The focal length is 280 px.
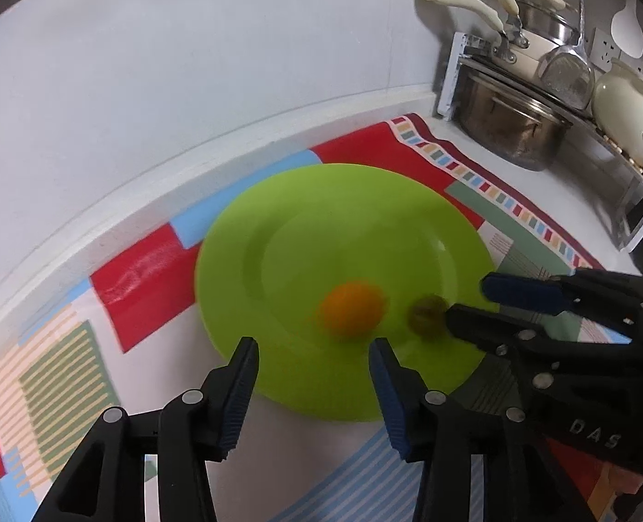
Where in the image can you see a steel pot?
(514, 121)

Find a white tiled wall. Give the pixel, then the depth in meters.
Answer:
[178,75], 0.142 meters

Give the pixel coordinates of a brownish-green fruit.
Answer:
(427,316)

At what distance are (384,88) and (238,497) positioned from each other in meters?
0.419

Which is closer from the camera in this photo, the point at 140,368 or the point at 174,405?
the point at 174,405

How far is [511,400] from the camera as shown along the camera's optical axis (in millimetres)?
144

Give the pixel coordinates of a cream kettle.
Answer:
[625, 98]

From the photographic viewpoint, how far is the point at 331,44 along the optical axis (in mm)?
209

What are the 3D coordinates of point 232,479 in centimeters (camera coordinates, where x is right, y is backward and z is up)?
(-4.9, -11.6, -12.0)

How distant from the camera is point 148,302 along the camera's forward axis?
0.174 metres

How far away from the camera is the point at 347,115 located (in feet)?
0.908

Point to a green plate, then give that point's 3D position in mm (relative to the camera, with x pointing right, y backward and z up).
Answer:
[317, 217], at (-3, -225, 35)

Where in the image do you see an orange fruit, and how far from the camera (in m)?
(352, 312), 0.157 m

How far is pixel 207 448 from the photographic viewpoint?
0.059 m

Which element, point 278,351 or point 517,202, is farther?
point 517,202

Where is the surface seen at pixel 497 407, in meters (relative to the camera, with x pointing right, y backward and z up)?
(0.118, -0.142, -0.096)

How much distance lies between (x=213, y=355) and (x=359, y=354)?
0.091m

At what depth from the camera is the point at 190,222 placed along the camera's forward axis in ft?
0.671

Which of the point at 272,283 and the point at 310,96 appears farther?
the point at 310,96

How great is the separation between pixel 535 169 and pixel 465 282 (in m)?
0.316

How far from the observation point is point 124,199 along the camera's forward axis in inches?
6.59

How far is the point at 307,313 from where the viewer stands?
0.178m

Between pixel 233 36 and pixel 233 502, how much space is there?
0.298m
